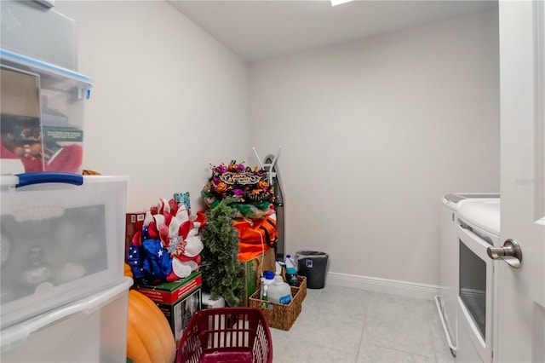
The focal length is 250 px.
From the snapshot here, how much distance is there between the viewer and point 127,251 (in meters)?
1.35

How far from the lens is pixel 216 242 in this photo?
5.44 feet

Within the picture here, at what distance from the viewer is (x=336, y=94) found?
2541mm

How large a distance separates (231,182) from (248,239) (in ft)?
1.59

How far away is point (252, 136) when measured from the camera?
2.94m

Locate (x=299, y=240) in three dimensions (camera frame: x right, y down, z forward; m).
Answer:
(0.29, 0.63, 2.72)

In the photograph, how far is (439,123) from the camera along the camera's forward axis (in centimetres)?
218

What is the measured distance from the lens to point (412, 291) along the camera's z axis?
226 centimetres

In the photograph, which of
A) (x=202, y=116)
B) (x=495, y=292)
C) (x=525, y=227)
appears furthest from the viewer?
(x=202, y=116)

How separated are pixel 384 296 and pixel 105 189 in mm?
2358

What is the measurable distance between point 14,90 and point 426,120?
2.57 metres

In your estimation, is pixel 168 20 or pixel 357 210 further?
pixel 357 210

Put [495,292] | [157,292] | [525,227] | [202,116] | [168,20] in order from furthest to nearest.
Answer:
[202,116] > [168,20] > [157,292] > [495,292] > [525,227]

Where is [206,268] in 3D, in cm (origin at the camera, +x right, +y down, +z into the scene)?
(-44, 58, 168)

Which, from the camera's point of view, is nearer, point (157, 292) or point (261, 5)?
point (157, 292)

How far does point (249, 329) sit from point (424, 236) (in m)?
1.74

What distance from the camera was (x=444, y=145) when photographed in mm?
2174

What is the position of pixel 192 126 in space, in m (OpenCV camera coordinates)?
(-0.67, -0.46, 2.12)

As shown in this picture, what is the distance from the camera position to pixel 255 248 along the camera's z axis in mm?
2025

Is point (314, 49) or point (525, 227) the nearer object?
point (525, 227)

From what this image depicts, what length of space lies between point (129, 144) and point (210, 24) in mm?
1301

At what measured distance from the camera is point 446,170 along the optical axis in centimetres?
217

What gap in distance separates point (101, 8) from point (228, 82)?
4.18ft
